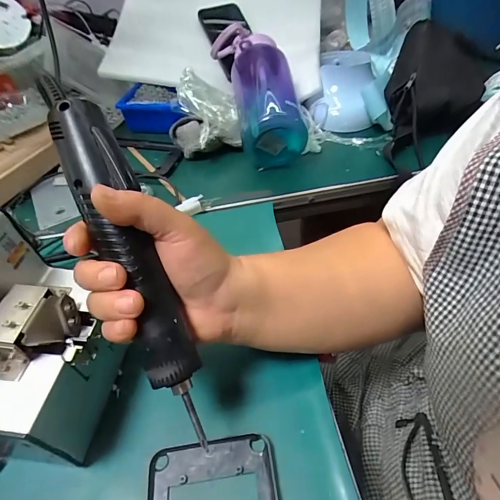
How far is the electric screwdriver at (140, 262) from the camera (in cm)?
23.0
